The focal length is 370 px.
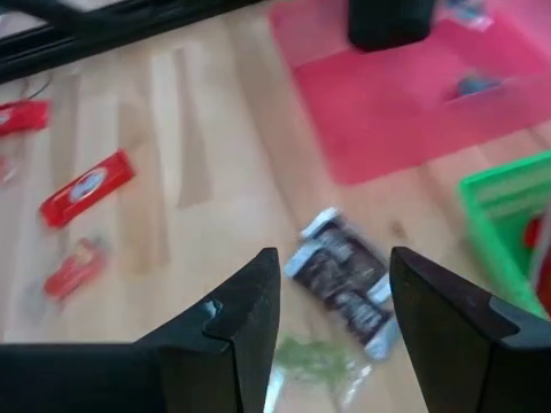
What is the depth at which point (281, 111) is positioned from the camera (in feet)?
1.189

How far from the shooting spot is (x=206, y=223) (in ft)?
1.021

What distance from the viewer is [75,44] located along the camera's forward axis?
47.7 centimetres

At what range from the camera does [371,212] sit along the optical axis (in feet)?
0.926

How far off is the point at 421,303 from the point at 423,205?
210mm

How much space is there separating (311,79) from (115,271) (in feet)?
0.829

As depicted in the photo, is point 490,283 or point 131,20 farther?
point 131,20

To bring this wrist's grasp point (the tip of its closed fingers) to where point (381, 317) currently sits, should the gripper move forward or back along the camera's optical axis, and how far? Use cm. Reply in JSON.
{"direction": "forward", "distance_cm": 12.0}

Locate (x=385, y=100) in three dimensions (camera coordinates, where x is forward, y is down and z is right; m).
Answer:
(0.340, -0.099, 0.103)

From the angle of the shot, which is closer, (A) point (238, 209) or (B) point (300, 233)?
(B) point (300, 233)

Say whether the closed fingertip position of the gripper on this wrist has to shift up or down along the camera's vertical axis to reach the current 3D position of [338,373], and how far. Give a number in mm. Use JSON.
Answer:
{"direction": "down", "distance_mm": 85}

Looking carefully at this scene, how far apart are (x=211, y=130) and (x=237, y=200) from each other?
0.091 m

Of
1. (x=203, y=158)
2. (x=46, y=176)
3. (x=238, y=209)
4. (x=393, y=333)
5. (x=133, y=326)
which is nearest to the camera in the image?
(x=393, y=333)

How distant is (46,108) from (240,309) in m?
0.463

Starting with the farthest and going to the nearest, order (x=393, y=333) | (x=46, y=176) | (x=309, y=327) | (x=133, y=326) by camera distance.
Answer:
(x=46, y=176), (x=133, y=326), (x=309, y=327), (x=393, y=333)

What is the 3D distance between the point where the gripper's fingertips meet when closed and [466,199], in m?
0.140

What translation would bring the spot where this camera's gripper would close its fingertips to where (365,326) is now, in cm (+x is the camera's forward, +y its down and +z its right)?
(12.1, 5.7, 3.6)

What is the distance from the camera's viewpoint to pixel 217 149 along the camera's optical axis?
1.159ft

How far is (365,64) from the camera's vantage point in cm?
37.2

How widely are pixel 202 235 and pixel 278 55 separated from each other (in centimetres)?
22.4

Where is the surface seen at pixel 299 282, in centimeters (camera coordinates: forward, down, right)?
(25.7, 5.2, 1.7)

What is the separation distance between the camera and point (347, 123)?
13.20 inches

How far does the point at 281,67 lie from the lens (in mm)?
398

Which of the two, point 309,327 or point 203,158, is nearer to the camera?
point 309,327

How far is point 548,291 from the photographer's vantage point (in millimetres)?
197

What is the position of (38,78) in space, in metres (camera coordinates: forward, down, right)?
(0.484, -0.158, -0.291)

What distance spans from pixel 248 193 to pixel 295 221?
5.1 cm
